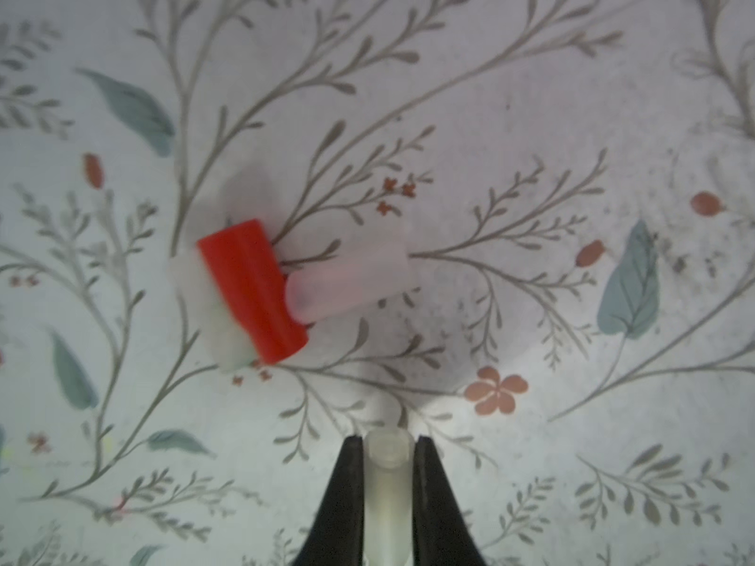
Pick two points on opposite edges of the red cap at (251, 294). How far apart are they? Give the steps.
Real span ~ 1.7 cm
Edge pixels: (227, 306), (284, 279)
Apparent span = sqrt((284 - 227)**2 + (306 - 279)**2) = 63 px
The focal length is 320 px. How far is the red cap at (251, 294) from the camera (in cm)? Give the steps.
Distance from the camera = focal length * real span / apparent span = 320 * 1.7 / 63 = 8.6 cm
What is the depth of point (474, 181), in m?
0.09
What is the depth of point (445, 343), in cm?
10.2
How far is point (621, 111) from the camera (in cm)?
8.1
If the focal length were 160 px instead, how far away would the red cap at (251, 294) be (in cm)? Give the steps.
Distance from the camera = focal length * real span / apparent span = 160 * 1.7 / 63 = 4.3 cm
